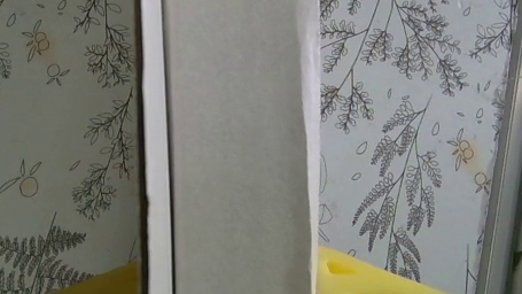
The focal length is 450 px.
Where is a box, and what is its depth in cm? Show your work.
Location: (230, 61)
Endpoints: (167, 109), (319, 103)
Size in the image = √((319 − 167)² + (109 − 103)²) = 152 px
Physical size ≈ 2.4 cm
Distance = focal length × physical size ÷ size in the image = 450 × 2.4 ÷ 152 = 7.1 cm
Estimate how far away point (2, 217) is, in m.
0.191
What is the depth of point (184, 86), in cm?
6.7
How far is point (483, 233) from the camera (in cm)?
20.4
